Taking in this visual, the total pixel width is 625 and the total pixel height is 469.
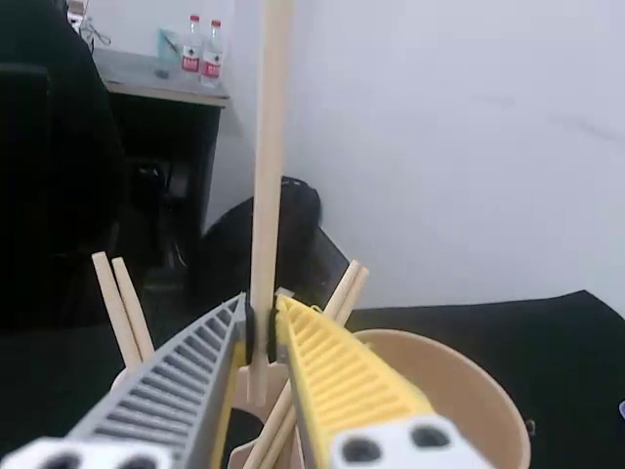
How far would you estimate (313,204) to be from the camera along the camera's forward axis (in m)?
1.262

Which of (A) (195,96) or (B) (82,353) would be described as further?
(A) (195,96)

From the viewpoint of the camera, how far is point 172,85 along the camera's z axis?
52.83 inches

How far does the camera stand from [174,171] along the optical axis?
5.356 ft

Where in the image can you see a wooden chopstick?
(270,147)

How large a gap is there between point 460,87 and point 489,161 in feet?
0.559

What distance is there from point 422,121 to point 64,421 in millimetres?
854

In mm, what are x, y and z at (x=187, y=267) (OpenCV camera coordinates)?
(-395, 136, 1551)

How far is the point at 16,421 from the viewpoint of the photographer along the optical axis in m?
0.305

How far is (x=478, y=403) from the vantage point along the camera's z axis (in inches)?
7.37

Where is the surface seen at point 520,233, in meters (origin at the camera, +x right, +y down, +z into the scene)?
(0.374, 0.008, 0.763)

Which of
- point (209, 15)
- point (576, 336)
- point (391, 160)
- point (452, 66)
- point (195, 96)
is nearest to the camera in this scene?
point (576, 336)

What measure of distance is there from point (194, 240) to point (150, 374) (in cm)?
155.1

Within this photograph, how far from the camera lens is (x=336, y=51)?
4.034 feet

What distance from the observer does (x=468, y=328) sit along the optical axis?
1.706 feet

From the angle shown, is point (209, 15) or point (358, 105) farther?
point (209, 15)

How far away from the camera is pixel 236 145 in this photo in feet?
4.689
